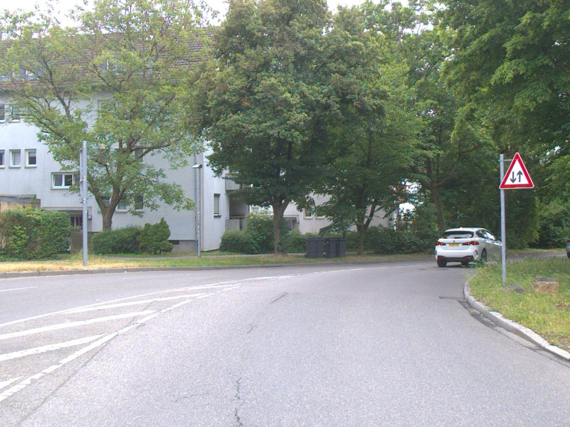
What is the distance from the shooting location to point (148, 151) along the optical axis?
110ft

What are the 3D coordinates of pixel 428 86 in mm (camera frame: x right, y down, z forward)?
(8002, -6774, 34781)

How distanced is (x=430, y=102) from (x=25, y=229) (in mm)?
21948

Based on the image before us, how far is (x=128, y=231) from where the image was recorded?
33280mm

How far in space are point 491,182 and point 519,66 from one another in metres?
30.0

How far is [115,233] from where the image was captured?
3225cm

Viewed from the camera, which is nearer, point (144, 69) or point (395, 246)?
point (144, 69)

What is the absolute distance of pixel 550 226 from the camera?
4664cm

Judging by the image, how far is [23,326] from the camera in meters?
8.23

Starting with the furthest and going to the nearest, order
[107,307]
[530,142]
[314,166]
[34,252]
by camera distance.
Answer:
1. [314,166]
2. [34,252]
3. [530,142]
4. [107,307]

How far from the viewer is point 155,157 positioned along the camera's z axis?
38.4 meters

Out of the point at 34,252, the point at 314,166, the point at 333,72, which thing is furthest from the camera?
the point at 314,166

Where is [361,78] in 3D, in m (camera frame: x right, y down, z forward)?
(3.06, -5.16, 25.01)

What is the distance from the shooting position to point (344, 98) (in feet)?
87.2

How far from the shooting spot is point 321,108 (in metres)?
24.3

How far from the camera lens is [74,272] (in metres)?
18.9

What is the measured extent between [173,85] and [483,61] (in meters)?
22.1

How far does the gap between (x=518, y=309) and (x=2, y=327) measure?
7396 mm

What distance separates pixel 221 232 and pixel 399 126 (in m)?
15.5

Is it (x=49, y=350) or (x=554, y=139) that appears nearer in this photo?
(x=49, y=350)

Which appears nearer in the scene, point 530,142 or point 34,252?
point 530,142

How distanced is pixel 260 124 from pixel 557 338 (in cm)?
1633

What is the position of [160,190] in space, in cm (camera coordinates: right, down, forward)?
(-613, -110, 3120)
